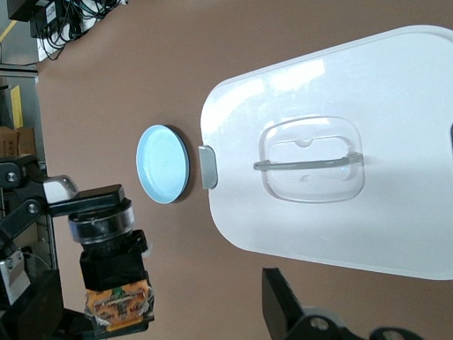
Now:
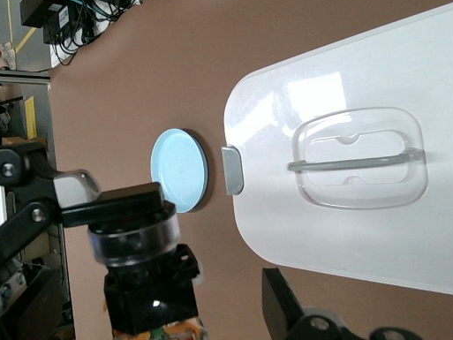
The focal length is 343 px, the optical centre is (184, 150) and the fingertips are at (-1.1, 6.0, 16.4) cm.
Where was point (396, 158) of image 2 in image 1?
[339, 161]
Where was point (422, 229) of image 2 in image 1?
[360, 219]
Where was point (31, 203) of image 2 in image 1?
[27, 200]
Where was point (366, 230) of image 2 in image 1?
[318, 220]
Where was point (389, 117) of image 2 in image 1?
[336, 125]
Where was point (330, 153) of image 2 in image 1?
[289, 154]
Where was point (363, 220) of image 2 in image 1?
[315, 212]
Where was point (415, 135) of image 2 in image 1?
[356, 141]
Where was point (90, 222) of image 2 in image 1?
[69, 213]
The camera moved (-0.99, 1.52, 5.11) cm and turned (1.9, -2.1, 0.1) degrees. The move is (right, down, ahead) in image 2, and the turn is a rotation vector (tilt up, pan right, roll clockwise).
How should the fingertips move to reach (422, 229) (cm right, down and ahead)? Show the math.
Same point in image 1: (360, 219)
Lens distortion: small
With the camera's turn undone = (360, 219) rotated by (-1.9, 2.1, -0.1) degrees = (378, 232)
Disparity in x = 378 - 422 = -44 px
Pixels from centre = 378 - 184 = 194 px
Depth = (focal length · move right - pixels from centre · move ahead) / disparity = (343 · (-0.99) - 194 · 5.11) / (-44) = (-339.57 - 991.34) / (-44) = -1330.91 / (-44) = 30.2 cm
Right of the camera ≈ 21.3 cm
Down from the camera ≈ 7.0 cm
Offset = (right, down, depth) - fingertips = (21.3, 7.0, 30.2) - (-1.1, 6.0, 16.4) = (22.4, 1.0, 13.8) cm
If I closed now, would that point be between the fingertips? no
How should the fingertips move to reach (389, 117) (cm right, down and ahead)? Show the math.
Same point in image 1: (336, 125)
Lens distortion: small
With the camera's turn undone = (336, 125) rotated by (-1.9, 2.1, -0.1) degrees = (351, 136)
Disparity in x = 351 - 389 = -38 px
Pixels from centre = 351 - 184 = 167 px
Depth = (focal length · move right - pixels from centre · move ahead) / disparity = (343 · (-0.99) - 167 · 5.11) / (-38) = (-339.57 - 853.37) / (-38) = -1192.94 / (-38) = 31.4 cm
Right of the camera ≈ 19.1 cm
Down from the camera ≈ -3.1 cm
Offset = (right, down, depth) - fingertips = (19.1, -3.1, 31.4) - (-1.1, 6.0, 16.4) = (20.2, -9.1, 15.0) cm
If I closed now, would that point be between the fingertips? no
